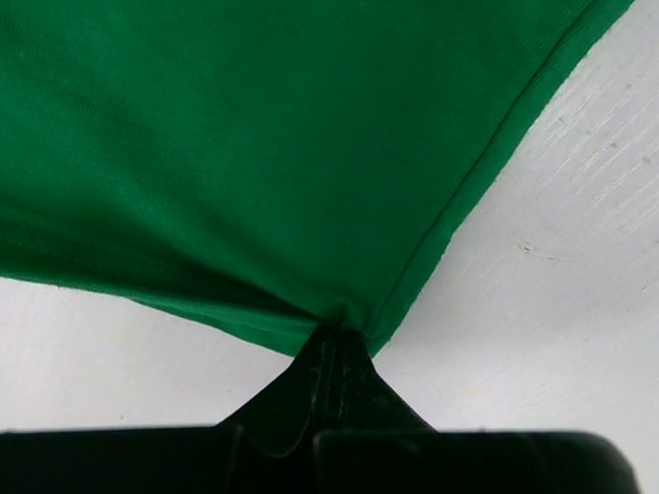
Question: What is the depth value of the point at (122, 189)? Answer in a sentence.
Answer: The range from the camera to the point at (122, 189) is 5.0 in.

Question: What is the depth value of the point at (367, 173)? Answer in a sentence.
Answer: The range from the camera to the point at (367, 173) is 4.6 in.

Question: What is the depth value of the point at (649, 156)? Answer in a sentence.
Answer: The range from the camera to the point at (649, 156) is 4.1 in.

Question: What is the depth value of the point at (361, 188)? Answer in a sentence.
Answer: The range from the camera to the point at (361, 188) is 4.7 in.

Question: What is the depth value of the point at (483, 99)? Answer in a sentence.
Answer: The range from the camera to the point at (483, 99) is 4.0 in.

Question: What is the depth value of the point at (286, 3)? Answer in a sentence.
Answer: The range from the camera to the point at (286, 3) is 3.9 in.

